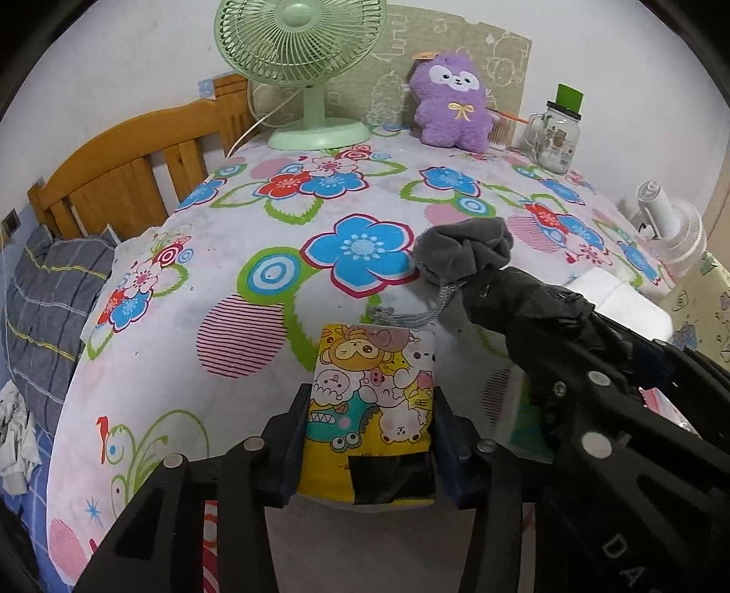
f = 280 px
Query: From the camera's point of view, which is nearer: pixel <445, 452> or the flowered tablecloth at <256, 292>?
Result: Pixel <445, 452> sits closer.
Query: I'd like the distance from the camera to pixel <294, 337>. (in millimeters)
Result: Around 151 mm.
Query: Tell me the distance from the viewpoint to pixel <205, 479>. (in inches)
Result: Roughly 2.4 in from the viewpoint.
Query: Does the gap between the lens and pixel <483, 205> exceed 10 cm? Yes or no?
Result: yes
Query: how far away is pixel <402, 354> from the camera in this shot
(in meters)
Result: About 0.112 m from the camera.
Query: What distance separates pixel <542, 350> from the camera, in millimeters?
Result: Its depth is about 82 mm.
